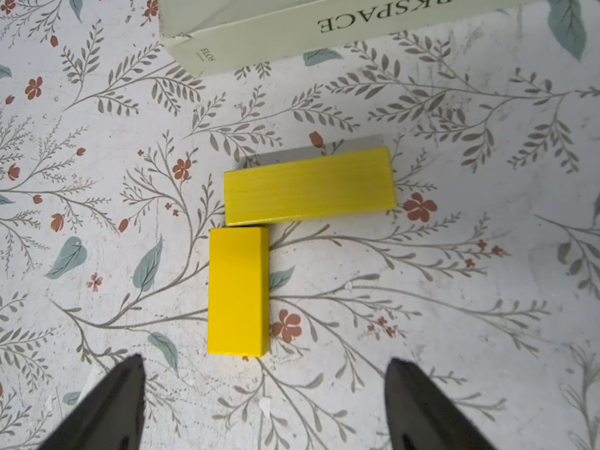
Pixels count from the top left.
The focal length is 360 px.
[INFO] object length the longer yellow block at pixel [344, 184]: 8.9 cm
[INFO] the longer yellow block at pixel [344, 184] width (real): 2.9 cm
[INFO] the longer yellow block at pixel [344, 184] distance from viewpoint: 18.5 cm
